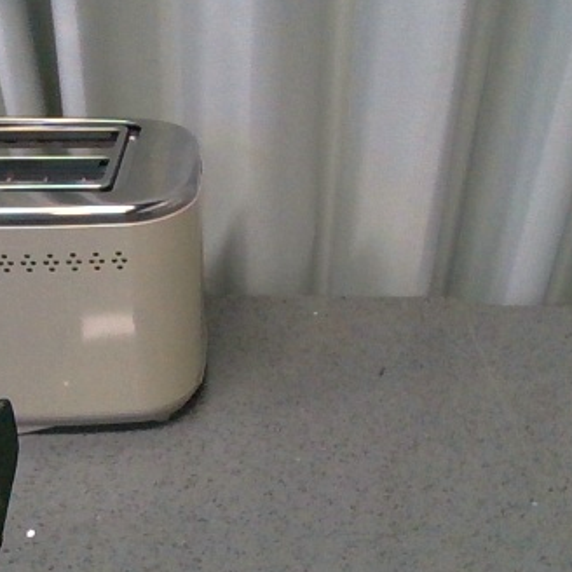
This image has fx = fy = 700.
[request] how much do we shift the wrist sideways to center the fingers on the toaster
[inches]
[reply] left: 5.3
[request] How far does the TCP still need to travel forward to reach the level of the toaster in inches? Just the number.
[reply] 10.9
